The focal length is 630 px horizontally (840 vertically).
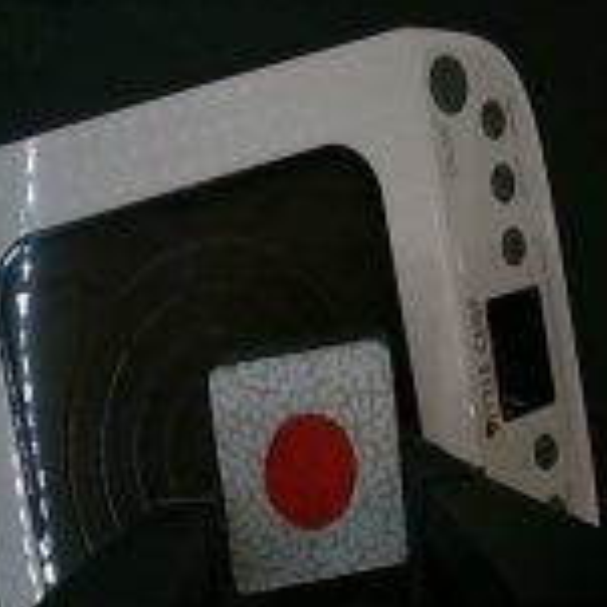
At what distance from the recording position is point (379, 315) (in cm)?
18.5

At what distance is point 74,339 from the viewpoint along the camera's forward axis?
17.9 cm

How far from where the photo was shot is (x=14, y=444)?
0.175 meters

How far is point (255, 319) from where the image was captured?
0.182 meters

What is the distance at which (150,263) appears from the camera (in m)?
0.181

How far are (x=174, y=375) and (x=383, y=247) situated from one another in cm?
6.7

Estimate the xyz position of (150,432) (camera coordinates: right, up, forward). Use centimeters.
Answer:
(-4.4, -2.8, 17.9)

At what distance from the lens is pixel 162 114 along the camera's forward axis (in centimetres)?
18.1

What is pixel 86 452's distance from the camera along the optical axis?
0.583 ft

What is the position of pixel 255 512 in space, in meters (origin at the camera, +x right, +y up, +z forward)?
(-0.010, -0.032, 0.127)

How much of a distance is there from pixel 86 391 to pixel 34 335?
1.9 cm

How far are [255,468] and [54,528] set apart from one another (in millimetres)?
81

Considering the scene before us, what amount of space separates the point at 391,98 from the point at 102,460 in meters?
0.114

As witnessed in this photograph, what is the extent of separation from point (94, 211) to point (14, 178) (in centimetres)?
2.3

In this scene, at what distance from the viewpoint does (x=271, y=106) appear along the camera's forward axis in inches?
7.21

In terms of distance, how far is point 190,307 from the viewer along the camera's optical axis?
0.181 metres

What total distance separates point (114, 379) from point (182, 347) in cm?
2.1

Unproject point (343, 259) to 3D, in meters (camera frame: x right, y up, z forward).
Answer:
(0.012, 0.009, 0.184)
